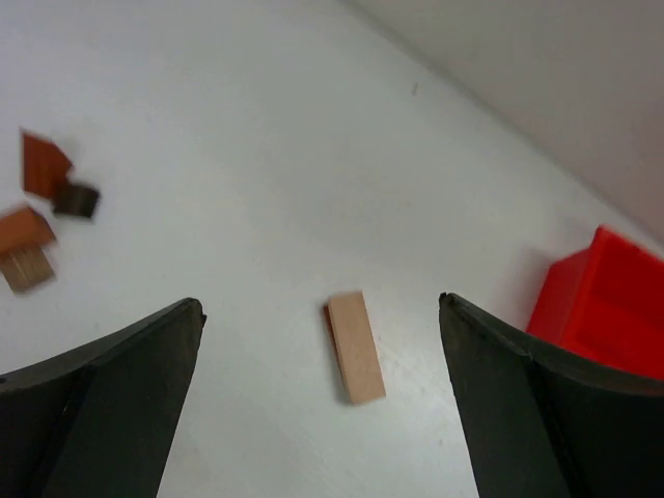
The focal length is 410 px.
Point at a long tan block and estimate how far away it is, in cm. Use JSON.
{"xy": [356, 347], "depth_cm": 33.3}
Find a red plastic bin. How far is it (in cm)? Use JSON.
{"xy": [607, 300], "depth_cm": 40.4}
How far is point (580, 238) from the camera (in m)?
0.44
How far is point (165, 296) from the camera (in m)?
0.35
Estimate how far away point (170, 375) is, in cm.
12.1
